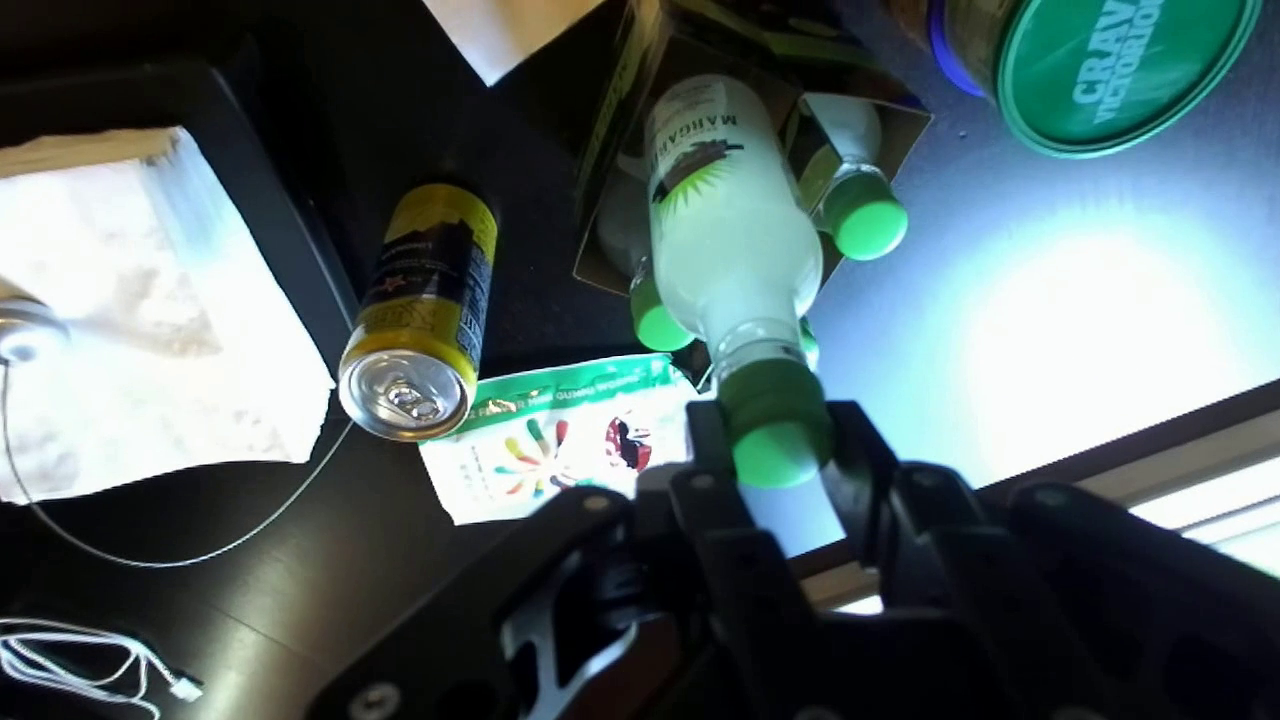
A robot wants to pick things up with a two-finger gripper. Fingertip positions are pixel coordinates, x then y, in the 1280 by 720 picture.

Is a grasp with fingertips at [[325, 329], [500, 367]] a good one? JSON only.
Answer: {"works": true}

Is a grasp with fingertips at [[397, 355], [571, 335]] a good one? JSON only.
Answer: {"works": false, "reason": "finger_hits_object"}

